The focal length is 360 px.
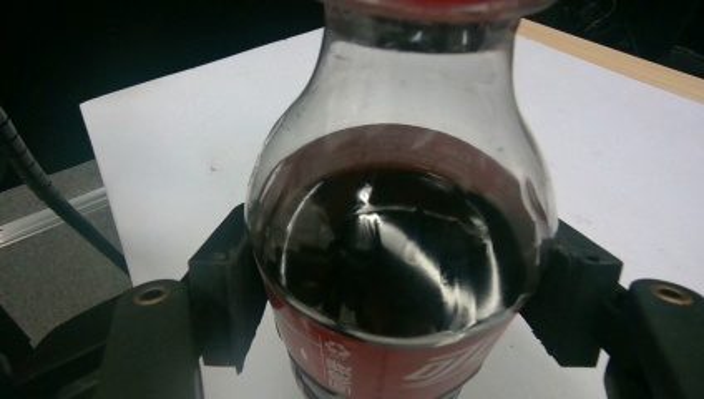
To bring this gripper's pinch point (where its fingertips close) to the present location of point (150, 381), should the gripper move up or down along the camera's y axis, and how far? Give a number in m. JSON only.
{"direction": "down", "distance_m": 0.018}

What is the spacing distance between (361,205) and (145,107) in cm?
40.4

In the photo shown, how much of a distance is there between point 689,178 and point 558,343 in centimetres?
29.4

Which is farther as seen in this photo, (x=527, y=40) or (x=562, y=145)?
(x=527, y=40)

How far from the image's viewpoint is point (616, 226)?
246 mm

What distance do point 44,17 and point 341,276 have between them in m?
0.803

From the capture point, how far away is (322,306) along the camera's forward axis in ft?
0.211

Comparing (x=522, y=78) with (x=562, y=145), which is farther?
(x=522, y=78)

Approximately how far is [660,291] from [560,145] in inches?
11.09

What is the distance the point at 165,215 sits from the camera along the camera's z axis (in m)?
0.276

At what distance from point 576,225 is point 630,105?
18.2cm

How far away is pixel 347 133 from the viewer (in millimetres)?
65

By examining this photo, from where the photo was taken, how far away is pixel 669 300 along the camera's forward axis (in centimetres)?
6.3

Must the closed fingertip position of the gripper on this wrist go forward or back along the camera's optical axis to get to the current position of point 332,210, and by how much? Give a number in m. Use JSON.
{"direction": "back", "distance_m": 0.047}

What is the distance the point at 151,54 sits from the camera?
2.354 feet

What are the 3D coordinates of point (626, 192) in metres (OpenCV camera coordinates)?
(0.206, -0.005, 0.268)

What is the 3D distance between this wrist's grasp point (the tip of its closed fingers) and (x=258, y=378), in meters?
0.132

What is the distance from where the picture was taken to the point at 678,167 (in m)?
0.284

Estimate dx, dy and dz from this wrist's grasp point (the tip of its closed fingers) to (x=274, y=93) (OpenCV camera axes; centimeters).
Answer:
(-9.2, -12.0, 27.8)

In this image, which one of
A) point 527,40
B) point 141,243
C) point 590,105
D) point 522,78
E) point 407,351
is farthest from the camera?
point 527,40

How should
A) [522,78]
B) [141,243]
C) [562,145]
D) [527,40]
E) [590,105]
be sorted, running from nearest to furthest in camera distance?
[141,243] → [562,145] → [590,105] → [522,78] → [527,40]

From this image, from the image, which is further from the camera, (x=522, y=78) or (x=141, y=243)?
(x=522, y=78)

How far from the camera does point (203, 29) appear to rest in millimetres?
729

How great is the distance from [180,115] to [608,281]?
0.390 m

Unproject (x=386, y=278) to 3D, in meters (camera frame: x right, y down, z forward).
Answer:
(0.006, 0.014, 0.063)

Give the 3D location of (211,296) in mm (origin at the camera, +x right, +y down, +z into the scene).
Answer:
(-28, 19, 72)

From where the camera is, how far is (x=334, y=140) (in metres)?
0.066
